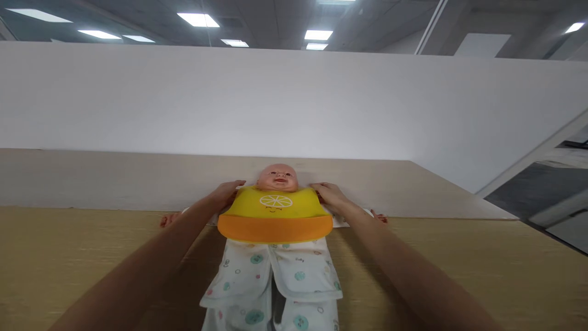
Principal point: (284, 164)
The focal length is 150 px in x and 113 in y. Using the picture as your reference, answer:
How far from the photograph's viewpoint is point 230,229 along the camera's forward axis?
0.257m

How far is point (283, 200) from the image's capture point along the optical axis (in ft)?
1.091

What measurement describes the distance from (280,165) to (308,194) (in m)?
0.130

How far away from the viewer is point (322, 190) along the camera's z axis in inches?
14.19

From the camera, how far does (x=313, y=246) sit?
0.253 meters

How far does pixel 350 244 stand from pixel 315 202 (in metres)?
0.126

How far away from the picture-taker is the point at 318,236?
25.6 cm

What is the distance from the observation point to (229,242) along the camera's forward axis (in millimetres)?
258

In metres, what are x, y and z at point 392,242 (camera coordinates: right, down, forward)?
(0.179, 0.172, 0.249)

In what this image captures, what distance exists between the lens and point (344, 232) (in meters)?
0.338

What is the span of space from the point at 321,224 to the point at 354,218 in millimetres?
72

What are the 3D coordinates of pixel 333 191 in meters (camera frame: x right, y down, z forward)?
(0.115, 0.086, 0.349)

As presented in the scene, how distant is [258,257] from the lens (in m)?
0.220

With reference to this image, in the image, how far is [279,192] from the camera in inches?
15.31

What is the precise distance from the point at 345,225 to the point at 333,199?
8.4 centimetres

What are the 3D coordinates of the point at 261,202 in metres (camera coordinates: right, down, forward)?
(-0.049, 0.112, 0.330)
